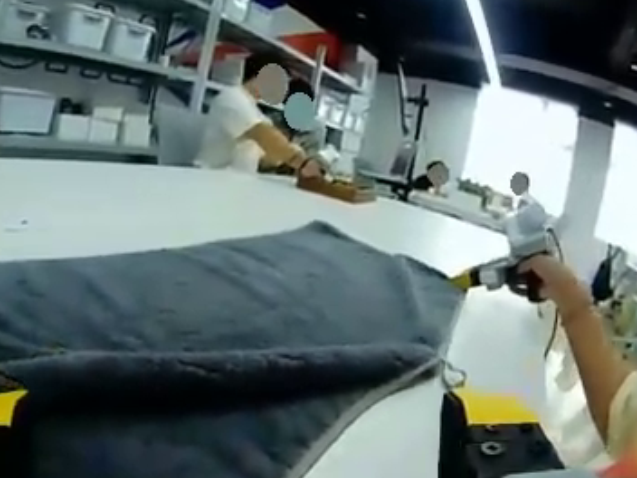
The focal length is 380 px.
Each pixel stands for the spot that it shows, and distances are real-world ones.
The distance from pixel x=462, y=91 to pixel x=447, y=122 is 0.59m.
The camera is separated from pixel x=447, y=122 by 5.84m.
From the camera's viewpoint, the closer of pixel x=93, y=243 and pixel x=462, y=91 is pixel x=93, y=243.
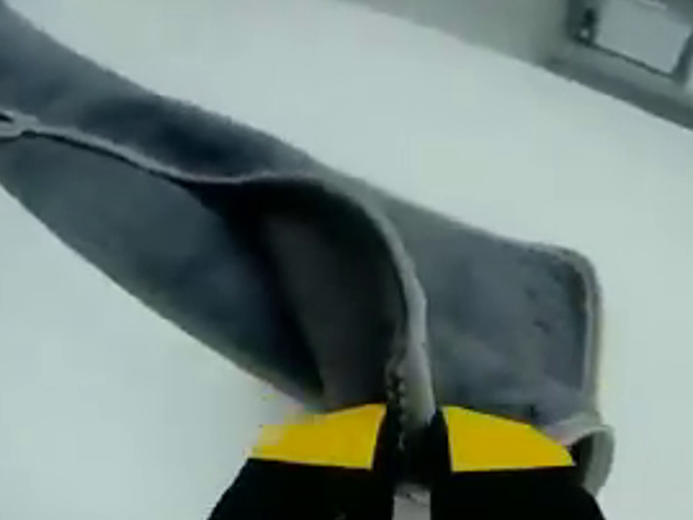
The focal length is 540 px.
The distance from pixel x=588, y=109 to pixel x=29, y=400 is 0.79m.
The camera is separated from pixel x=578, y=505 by 0.08m.
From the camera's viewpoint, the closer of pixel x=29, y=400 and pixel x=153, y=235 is pixel x=29, y=400.
